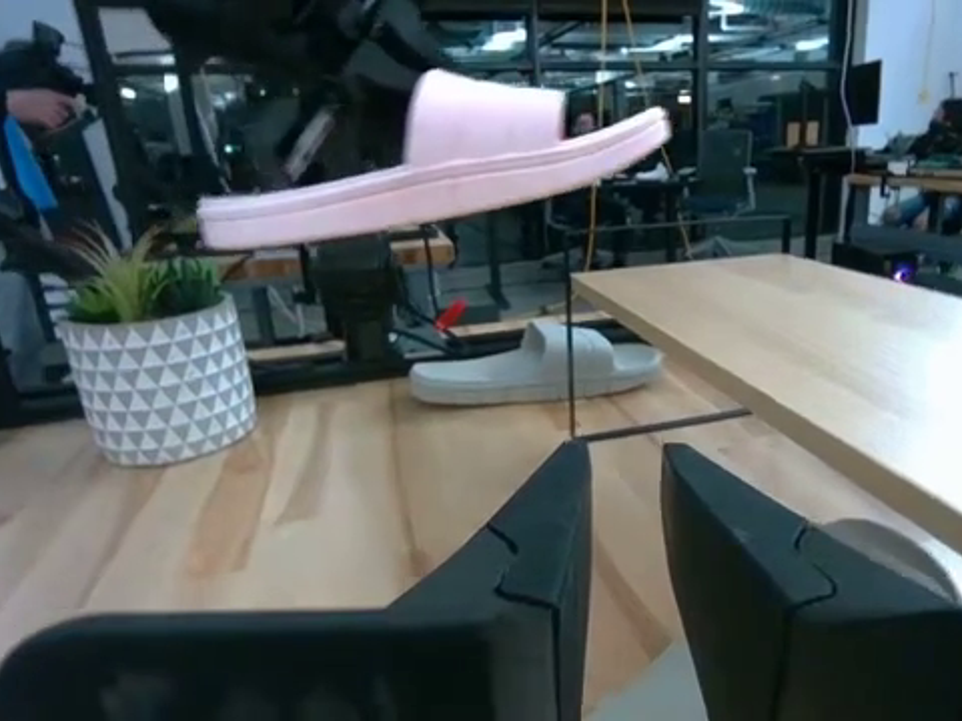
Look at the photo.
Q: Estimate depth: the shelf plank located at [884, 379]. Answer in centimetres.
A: ~26.9 cm
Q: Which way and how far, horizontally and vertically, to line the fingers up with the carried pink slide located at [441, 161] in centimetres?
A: left by 7.6 cm, up by 3.3 cm
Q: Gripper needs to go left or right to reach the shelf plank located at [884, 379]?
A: right
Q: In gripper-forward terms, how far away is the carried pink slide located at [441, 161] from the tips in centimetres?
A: ~22.8 cm
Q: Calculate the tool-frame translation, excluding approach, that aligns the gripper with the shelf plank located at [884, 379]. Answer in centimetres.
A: right by 11.5 cm, down by 4.8 cm
